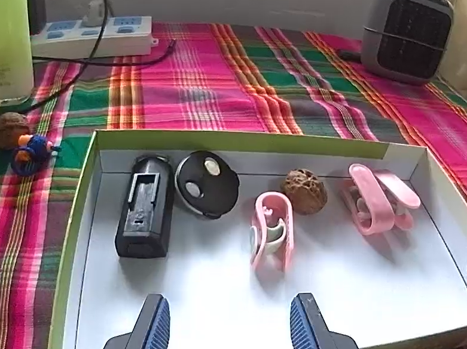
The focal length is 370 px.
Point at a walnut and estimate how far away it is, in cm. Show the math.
Pixel: (304, 188)
Opposite edges: (292, 170), (317, 212)
Size in pixels = sqrt((317 - 292)**2 + (212 - 170)**2) = 49 px
Actual size ~ 2.9 cm
Depth = focal length * actual size / size in pixels = 370 * 2.9 / 49 = 21.9 cm
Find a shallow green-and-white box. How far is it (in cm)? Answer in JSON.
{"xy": [396, 290], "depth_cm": 19.9}
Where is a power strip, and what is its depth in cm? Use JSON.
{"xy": [127, 34], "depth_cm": 36.2}
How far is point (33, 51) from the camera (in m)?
0.34
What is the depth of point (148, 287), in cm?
18.2
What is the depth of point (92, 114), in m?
0.29
